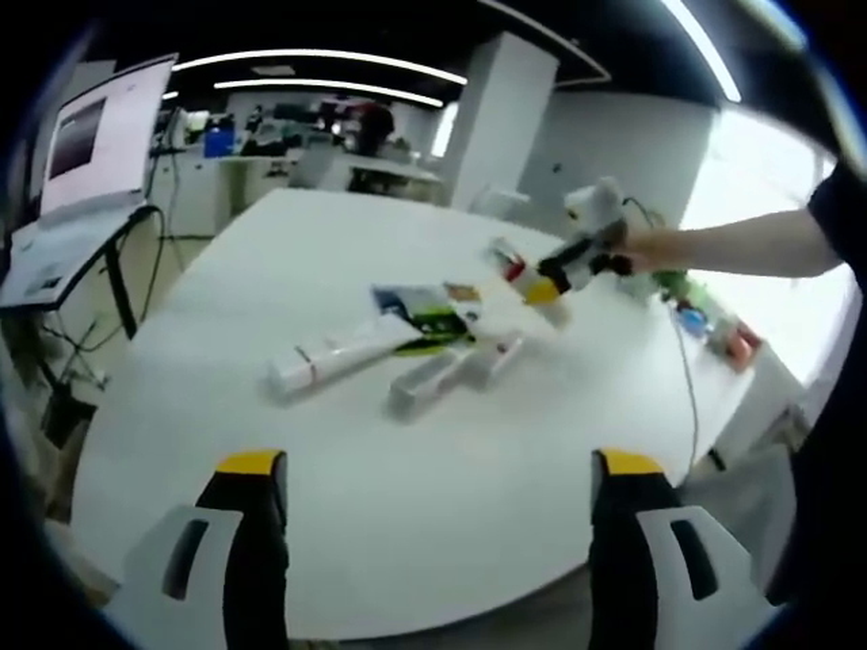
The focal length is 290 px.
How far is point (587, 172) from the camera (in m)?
2.62
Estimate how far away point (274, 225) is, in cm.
57.6
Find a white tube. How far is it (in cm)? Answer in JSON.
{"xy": [314, 362], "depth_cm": 25.4}
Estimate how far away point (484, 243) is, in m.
0.83
